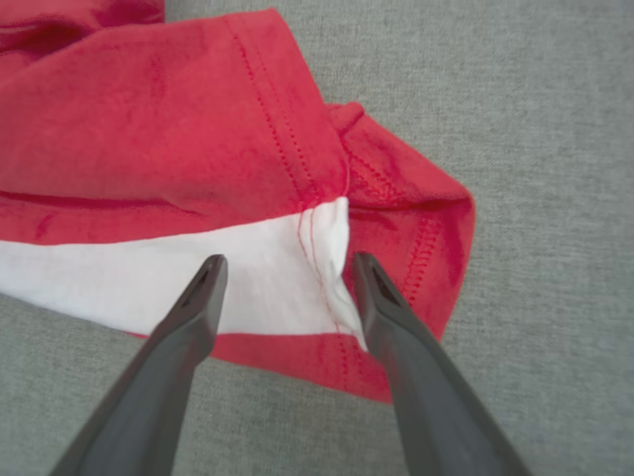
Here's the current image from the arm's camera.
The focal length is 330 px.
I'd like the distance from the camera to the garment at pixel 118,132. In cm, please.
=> 9.7
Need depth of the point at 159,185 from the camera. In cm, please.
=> 10.1
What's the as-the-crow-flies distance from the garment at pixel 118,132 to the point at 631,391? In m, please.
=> 0.175
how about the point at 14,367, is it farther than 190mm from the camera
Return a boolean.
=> false
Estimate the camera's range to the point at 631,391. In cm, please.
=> 10.2
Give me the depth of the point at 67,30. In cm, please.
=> 9.1
